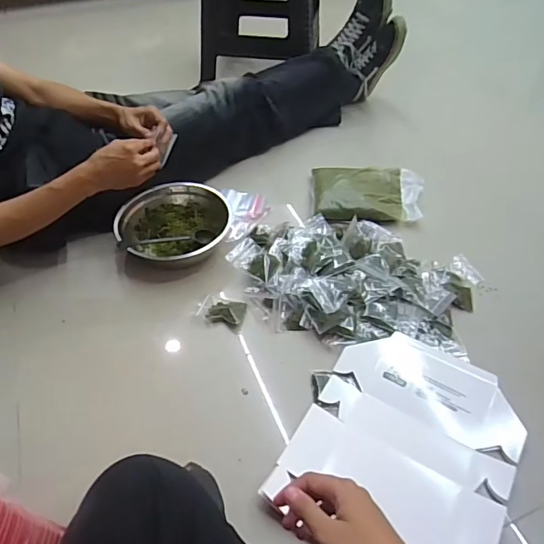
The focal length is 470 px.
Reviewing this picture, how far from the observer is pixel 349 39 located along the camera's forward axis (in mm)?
1300

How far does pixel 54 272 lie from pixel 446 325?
0.76 m

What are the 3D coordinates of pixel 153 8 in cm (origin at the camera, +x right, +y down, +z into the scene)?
(-56.4, -125.3, 221.8)

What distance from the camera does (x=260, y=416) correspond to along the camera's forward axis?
0.73 metres

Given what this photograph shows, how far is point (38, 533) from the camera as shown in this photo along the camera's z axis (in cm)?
44.7

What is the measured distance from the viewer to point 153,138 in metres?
0.87

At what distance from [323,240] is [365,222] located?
5.75 inches

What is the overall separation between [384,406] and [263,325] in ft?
0.82

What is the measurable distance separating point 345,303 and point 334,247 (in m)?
0.14

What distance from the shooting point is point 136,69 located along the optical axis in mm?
1845

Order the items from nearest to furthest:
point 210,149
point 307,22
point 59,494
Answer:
point 59,494, point 210,149, point 307,22

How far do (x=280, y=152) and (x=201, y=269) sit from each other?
48.0 centimetres

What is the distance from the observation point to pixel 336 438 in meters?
0.70

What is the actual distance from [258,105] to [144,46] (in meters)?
1.11

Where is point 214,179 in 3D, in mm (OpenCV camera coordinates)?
(-147, -234, 1191)

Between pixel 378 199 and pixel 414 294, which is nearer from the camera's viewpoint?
pixel 414 294

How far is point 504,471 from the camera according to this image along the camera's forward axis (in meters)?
0.65

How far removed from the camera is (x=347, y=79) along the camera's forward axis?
51.96 inches

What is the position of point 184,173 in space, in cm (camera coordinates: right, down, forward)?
(-20.7, -23.3, 110.6)

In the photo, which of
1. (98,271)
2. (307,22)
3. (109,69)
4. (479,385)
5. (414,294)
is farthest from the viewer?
(109,69)

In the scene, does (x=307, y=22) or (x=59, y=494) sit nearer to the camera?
(x=59, y=494)

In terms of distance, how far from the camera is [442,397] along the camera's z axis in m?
0.75
